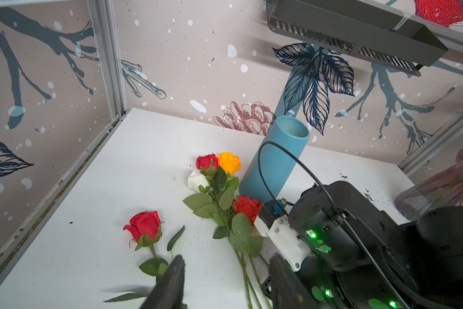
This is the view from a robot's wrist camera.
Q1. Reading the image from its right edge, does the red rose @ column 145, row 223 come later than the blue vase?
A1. yes

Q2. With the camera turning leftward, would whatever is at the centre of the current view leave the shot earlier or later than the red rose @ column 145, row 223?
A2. earlier

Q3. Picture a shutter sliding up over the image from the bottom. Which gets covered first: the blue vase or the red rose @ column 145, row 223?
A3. the red rose

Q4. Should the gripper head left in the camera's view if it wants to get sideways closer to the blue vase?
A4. no

